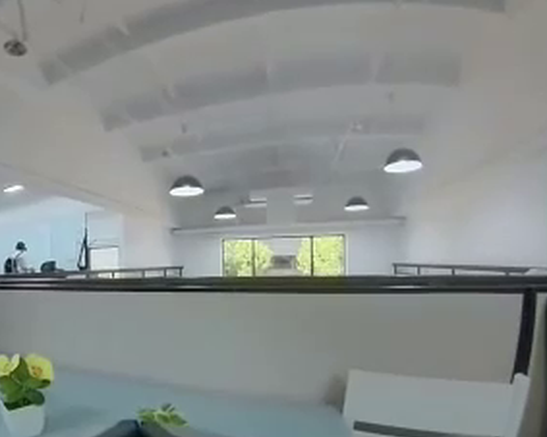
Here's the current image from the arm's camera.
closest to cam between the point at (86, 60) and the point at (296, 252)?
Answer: the point at (86, 60)
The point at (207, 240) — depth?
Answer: 5.71 meters
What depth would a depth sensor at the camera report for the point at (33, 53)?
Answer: 2.56 meters
